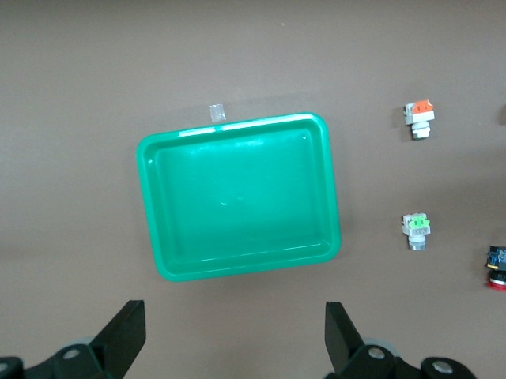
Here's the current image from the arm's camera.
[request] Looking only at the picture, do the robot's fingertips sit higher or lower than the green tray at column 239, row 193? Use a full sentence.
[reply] In the picture, the robot's fingertips appear lower than the green tray at column 239, row 193.
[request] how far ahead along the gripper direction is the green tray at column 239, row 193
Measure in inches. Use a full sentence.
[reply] The forward offset of the green tray at column 239, row 193 from the gripper's fingertips along the gripper's axis is 15.8 in.
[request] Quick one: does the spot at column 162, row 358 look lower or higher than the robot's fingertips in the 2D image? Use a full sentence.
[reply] In the 2D image, the spot at column 162, row 358 appears lower than the robot's fingertips.
